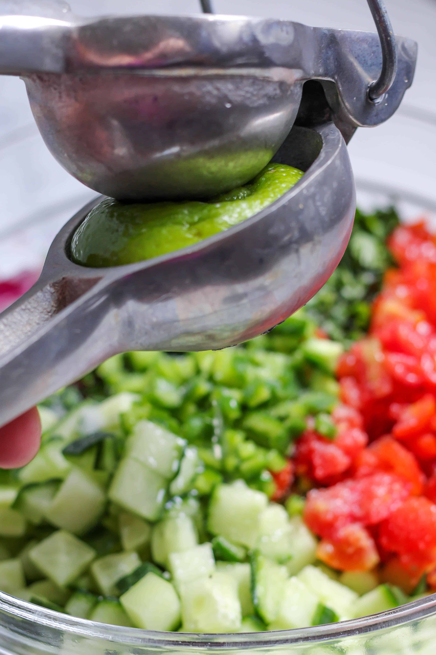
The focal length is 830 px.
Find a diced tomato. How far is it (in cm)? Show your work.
Location: (354, 502)
Endpoints: (304, 518), (409, 485)
Size in pixels = sqrt((409 - 304)^2 + (518 - 485)^2) = 110 px
Physical size ≈ 2.6 cm
Distance = focal length * physical size / size in pixels = 830 * 2.6 / 110 = 19.6 cm
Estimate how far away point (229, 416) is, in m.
0.206
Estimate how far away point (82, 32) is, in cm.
12.4
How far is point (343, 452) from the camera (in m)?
0.209
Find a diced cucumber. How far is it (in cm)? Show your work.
Location: (236, 513)
Endpoints: (233, 483), (240, 544)
Size in pixels = sqrt((240 - 233)^2 + (544 - 483)^2) = 61 px
Physical size ≈ 1.4 cm
Distance = focal length * physical size / size in pixels = 830 * 1.4 / 61 = 19.0 cm
